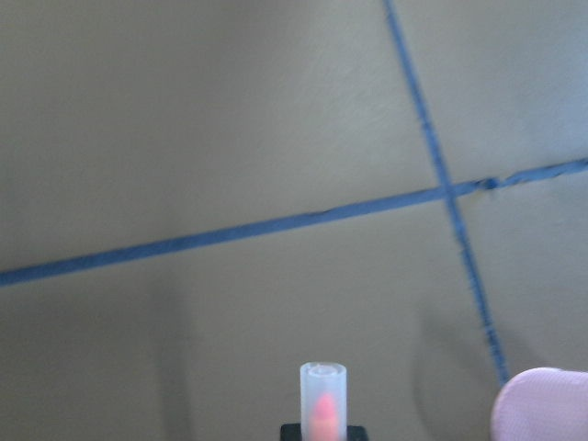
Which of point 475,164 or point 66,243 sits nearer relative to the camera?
point 66,243

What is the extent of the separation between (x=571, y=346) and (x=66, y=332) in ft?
1.109

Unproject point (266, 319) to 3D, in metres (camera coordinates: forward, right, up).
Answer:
(0.283, -0.018, -0.064)

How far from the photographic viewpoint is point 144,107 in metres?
0.314

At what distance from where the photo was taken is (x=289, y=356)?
278 mm

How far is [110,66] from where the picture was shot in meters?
0.320

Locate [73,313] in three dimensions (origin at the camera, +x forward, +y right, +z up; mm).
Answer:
(275, -142, -58)

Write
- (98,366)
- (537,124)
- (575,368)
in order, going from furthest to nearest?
1. (537,124)
2. (575,368)
3. (98,366)

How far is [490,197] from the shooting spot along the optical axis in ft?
1.040

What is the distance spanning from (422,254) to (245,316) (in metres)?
0.130

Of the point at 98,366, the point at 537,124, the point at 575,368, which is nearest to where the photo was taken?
the point at 98,366

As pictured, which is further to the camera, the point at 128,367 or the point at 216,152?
the point at 216,152

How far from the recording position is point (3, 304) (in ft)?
0.895

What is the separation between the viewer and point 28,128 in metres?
0.303

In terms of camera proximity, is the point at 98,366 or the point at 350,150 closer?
the point at 98,366

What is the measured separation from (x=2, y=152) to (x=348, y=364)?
27.9 cm

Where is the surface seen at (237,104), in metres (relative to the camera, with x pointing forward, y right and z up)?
(0.320, -0.043, 0.089)

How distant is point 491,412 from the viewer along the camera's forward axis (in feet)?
0.915

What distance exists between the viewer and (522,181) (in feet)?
1.058

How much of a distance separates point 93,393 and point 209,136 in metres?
0.186

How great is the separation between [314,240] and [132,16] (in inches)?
8.83

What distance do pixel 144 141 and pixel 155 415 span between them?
18.4 cm

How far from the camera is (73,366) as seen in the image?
267 millimetres
